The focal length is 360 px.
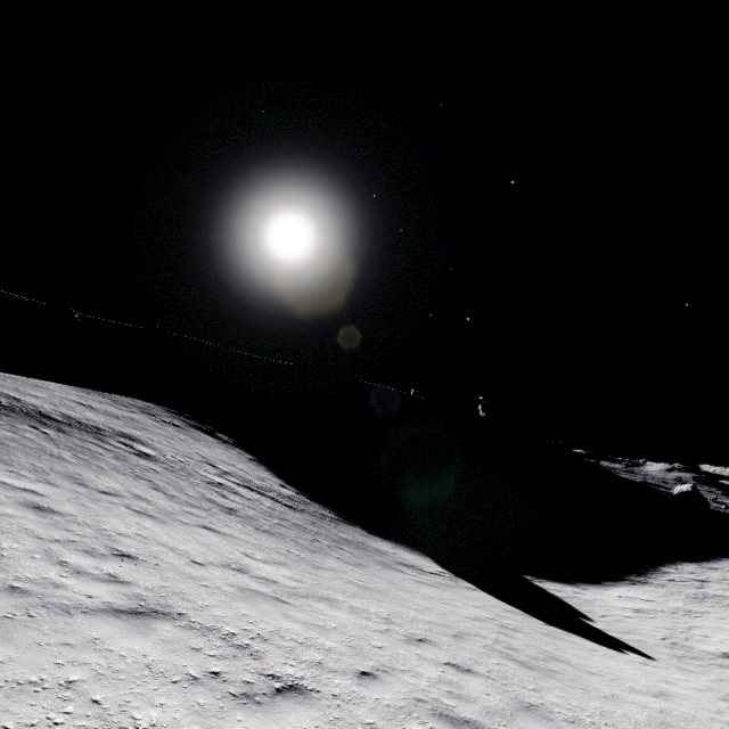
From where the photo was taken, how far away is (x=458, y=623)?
30.4ft

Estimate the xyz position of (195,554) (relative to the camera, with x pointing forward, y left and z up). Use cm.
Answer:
(781, 362, -406)

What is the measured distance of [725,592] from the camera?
21.3 metres

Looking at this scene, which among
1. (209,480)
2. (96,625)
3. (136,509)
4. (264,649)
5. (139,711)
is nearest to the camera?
(139,711)

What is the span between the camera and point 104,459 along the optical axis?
12945 millimetres

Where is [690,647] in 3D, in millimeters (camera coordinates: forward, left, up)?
(13039, -11674, -10126)

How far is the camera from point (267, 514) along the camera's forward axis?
1495 centimetres

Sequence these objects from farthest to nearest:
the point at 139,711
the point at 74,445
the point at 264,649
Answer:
1. the point at 74,445
2. the point at 264,649
3. the point at 139,711

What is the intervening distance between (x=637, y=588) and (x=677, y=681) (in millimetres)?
14349

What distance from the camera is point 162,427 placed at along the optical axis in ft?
79.2

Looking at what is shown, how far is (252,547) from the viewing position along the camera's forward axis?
10.0 meters

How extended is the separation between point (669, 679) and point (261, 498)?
599 inches

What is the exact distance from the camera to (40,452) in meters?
10.8

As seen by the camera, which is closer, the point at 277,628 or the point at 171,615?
the point at 171,615

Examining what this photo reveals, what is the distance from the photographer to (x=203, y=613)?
529 centimetres

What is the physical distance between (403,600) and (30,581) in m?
8.30

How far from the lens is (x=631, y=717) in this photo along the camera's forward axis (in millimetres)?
6469

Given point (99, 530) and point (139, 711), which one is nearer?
point (139, 711)

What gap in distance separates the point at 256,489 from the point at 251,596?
43.5 feet

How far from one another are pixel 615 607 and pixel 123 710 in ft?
69.0

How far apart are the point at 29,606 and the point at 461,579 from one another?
15992mm

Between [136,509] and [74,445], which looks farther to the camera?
[74,445]

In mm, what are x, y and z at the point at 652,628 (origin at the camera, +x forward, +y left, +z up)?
(14594, -11515, -10558)
